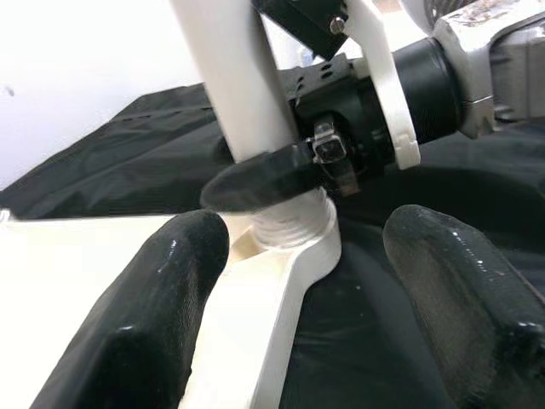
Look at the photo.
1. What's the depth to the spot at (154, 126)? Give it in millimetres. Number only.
510
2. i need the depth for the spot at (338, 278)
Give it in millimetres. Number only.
223
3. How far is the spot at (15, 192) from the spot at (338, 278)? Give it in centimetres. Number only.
46.0
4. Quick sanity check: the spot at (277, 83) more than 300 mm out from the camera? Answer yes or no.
No.
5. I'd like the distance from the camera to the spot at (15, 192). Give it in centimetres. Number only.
45.7
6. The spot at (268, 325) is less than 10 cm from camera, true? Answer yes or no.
No.
